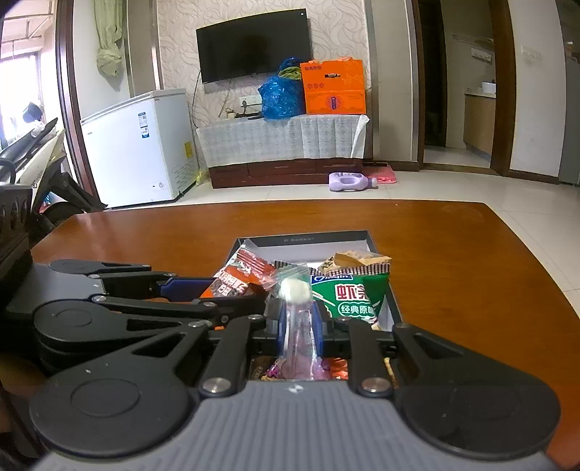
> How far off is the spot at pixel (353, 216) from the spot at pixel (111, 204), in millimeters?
about 2384 millimeters
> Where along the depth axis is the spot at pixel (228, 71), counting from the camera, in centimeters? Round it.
about 187 centimeters
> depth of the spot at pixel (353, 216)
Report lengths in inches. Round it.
about 18 inches
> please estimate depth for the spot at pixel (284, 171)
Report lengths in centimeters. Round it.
about 191 centimeters
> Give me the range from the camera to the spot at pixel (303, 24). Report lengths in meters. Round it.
about 1.59 meters
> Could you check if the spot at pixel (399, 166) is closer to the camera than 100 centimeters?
no
